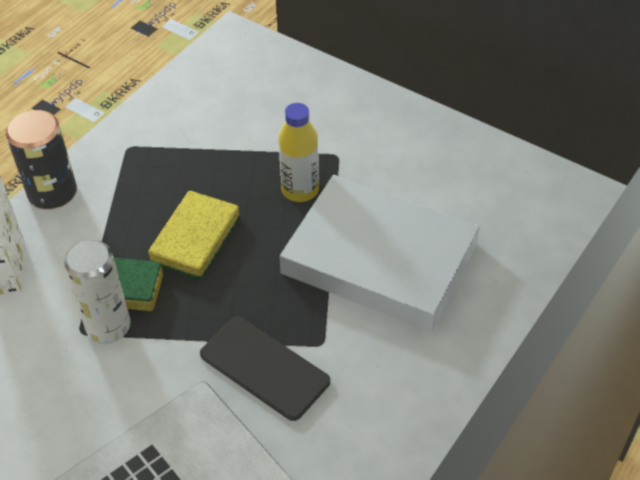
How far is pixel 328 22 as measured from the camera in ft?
5.584

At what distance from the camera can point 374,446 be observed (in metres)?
1.133

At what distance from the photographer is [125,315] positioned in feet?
3.970

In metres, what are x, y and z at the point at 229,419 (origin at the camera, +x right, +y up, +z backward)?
(-0.099, -0.197, -1.143)

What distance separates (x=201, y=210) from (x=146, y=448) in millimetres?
332

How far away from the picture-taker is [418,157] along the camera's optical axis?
1.409 metres

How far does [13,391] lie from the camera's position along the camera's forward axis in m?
1.184

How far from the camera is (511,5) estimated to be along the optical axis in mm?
1458

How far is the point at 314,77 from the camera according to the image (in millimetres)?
1514

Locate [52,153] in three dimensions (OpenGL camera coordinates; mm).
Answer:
(-331, 107, -1287)

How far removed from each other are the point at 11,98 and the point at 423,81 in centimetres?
146.3

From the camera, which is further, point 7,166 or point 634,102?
point 7,166

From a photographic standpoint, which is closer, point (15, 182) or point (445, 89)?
point (445, 89)

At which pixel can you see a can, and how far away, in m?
(41,159), 1.283 m

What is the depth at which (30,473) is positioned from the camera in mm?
1118

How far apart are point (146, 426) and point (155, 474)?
60 millimetres

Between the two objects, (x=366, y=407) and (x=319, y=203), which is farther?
(x=319, y=203)

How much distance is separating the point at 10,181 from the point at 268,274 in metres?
1.459
